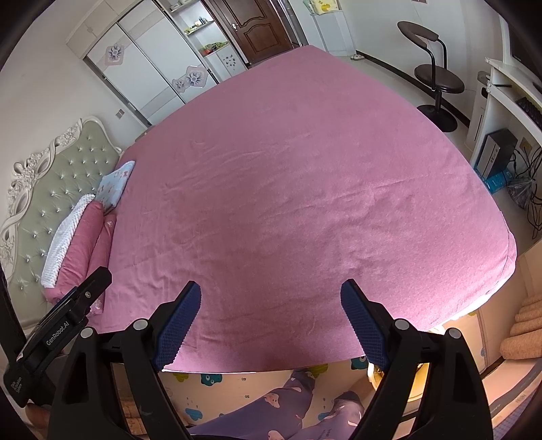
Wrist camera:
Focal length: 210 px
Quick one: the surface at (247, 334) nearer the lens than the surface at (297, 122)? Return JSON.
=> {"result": true}
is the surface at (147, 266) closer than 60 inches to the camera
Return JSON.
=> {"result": true}
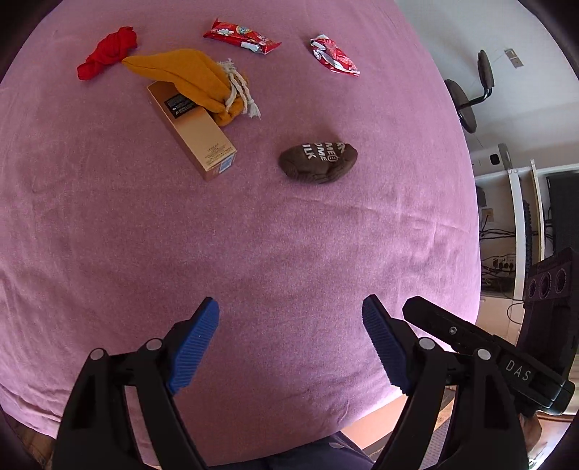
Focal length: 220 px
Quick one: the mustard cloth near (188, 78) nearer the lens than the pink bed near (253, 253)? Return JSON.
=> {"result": true}
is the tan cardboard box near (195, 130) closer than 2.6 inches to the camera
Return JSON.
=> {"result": false}
